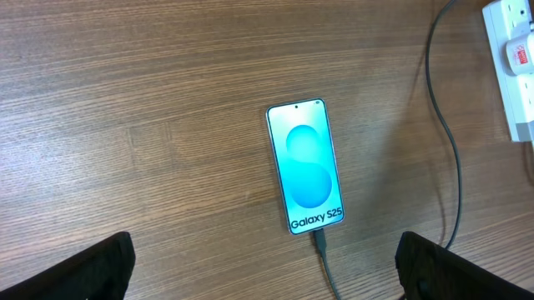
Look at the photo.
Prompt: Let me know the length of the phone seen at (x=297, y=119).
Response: about 0.145 m

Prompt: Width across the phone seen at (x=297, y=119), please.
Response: about 0.069 m

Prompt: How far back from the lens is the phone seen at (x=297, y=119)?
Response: about 0.300 m

